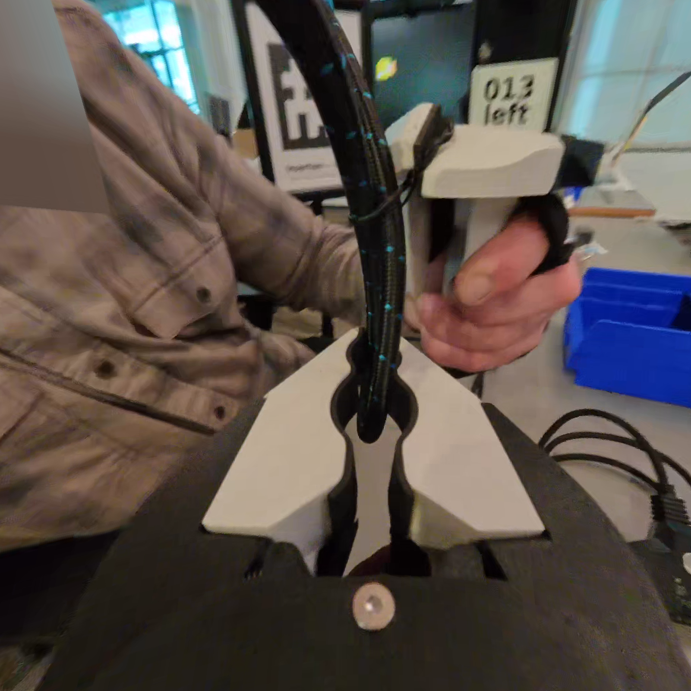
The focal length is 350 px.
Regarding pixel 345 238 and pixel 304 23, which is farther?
pixel 345 238

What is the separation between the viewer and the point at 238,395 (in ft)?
1.18

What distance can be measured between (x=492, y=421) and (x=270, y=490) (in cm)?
5.5

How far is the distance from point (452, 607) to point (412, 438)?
3.8 centimetres

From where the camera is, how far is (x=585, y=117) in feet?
13.14

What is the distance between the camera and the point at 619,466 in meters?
0.32

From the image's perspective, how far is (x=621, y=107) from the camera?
3.82 m

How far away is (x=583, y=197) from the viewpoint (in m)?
1.79

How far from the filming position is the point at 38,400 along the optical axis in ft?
0.77

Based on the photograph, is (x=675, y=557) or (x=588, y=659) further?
(x=675, y=557)

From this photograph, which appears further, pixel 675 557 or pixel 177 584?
pixel 675 557

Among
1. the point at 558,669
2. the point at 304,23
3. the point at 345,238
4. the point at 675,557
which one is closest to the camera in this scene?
the point at 558,669

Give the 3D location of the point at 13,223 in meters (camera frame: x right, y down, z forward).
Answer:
(-0.201, -0.072, 0.235)

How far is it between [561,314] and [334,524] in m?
0.70

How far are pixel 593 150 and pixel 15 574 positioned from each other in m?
0.42

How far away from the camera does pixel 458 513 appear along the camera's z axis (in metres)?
0.06

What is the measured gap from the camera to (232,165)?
38.0cm

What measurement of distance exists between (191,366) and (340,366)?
24.3 centimetres

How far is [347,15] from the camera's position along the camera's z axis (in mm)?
653

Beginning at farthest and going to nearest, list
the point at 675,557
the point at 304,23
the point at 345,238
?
the point at 345,238 → the point at 675,557 → the point at 304,23

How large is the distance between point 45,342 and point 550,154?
290 millimetres

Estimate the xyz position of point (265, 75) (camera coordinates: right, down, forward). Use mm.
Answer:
(-132, -452, 638)

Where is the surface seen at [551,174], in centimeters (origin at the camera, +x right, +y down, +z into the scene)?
(6.5, -5.3, 10.8)
